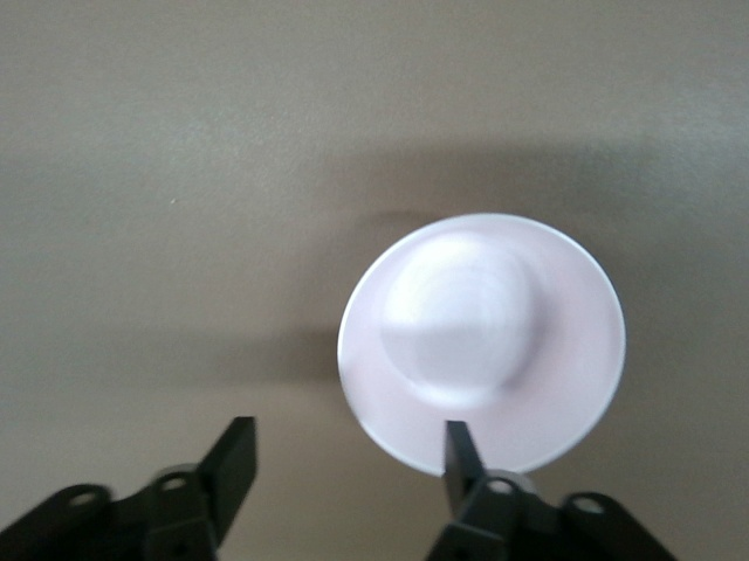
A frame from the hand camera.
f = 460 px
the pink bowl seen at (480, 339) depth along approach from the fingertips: 6.2 centimetres
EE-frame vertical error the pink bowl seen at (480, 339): 3.0 centimetres up
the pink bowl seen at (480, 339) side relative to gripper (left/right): right
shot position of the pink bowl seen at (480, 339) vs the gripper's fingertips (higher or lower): higher
